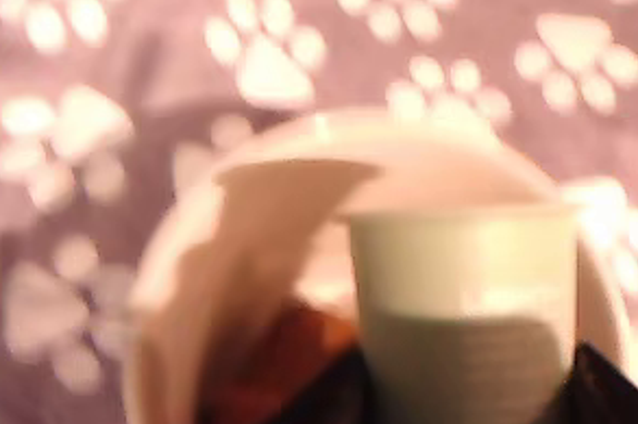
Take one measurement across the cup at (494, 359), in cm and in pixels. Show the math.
Actual size ≈ 2.4 cm
Opposite edges: (369, 366), (571, 356)
Size in pixels = sqrt((571 - 369)^2 + (366 - 356)^2) = 202 px
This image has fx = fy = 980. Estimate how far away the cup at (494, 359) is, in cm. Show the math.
Depth = focal length * actual size / size in pixels = 980 * 2.4 / 202 = 11.6 cm
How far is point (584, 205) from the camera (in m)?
0.254
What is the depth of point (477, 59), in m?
0.269
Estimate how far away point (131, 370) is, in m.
0.148
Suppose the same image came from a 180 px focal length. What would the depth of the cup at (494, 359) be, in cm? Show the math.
Depth = focal length * actual size / size in pixels = 180 * 2.4 / 202 = 2.1 cm
